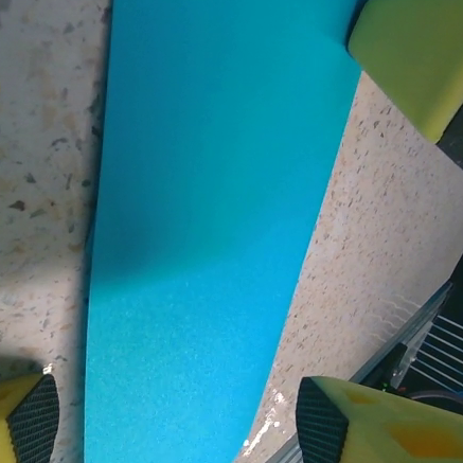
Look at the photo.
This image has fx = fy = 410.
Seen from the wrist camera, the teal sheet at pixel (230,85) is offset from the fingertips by 1.2 cm to the right.
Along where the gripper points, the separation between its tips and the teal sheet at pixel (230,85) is 3.2 cm.
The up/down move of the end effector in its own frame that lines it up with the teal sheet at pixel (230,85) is 6.3 cm up.
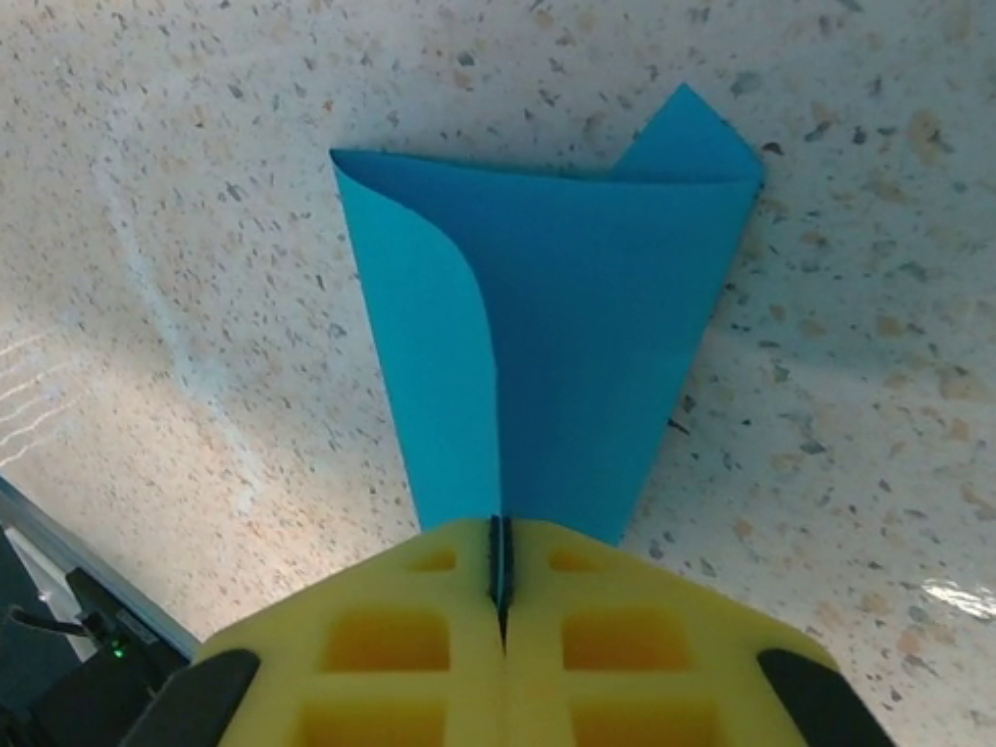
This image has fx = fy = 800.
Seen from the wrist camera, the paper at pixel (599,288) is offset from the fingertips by 1.2 cm to the right.
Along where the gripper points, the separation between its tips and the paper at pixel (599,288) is 2.2 cm.
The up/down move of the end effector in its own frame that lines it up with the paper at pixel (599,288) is 2.4 cm up.
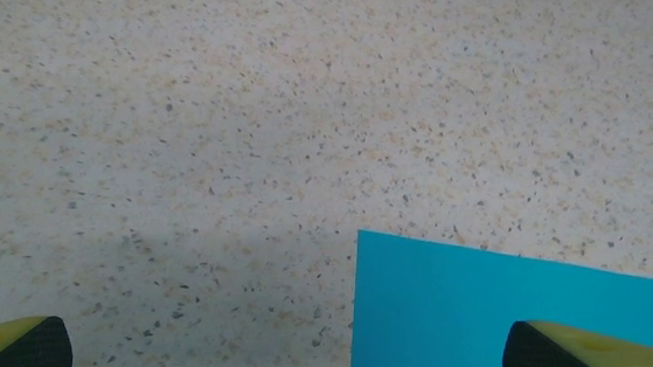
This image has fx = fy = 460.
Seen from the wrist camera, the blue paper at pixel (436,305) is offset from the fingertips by 6.1 cm to the right.
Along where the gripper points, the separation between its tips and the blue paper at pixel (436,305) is 7.2 cm.
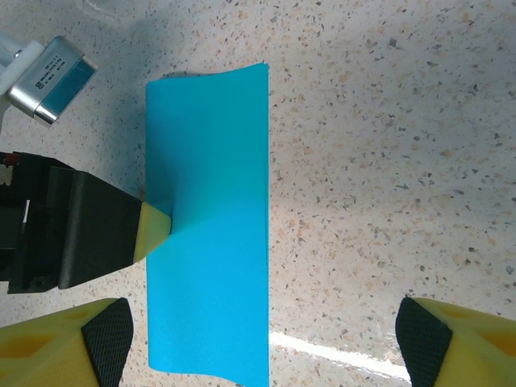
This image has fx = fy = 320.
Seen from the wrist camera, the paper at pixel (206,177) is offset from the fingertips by 3.7 cm to the left.
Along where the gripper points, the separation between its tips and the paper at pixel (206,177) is 12.6 cm.
